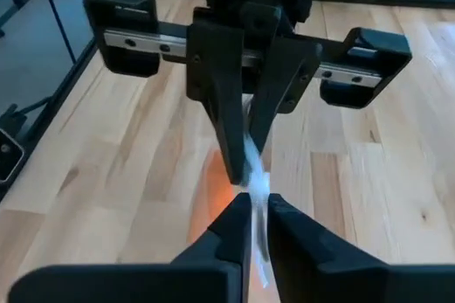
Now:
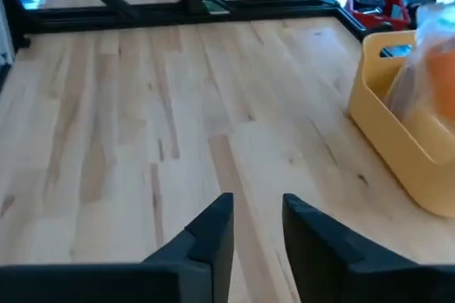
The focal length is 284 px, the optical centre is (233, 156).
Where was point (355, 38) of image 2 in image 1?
out of view
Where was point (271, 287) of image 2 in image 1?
out of view
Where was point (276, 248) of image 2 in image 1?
out of view
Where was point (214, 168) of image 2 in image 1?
[312, 196]
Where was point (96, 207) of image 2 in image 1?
[158, 208]
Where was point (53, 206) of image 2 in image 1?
[114, 193]
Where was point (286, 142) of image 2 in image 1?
[420, 185]
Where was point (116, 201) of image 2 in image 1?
[183, 207]
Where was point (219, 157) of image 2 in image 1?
[322, 183]
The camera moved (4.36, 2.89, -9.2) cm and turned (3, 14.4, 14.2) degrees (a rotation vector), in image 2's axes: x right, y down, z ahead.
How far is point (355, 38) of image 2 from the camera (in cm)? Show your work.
In image 1: out of view, so can't triangulate
Depth ≈ 65.5 cm
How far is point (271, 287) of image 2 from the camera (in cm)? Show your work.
In image 1: out of view, so can't triangulate
Depth ≈ 29.9 cm
